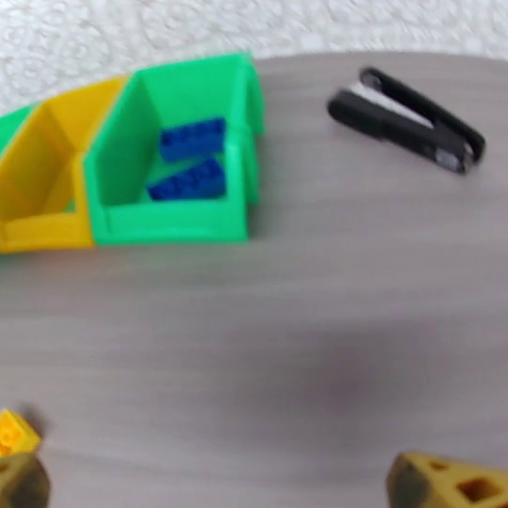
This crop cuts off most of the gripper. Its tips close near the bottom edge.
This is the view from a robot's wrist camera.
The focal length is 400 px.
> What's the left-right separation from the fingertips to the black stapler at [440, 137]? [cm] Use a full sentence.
The left/right displacement of the black stapler relative to the tool tip is 18.0 centimeters right.
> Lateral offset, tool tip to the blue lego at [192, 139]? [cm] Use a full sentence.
To line the gripper up with the blue lego at [192, 139], it needs to move 2.9 centimeters left.
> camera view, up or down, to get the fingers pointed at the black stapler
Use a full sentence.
From the wrist cam's viewpoint, getting the tool on the black stapler means going up.
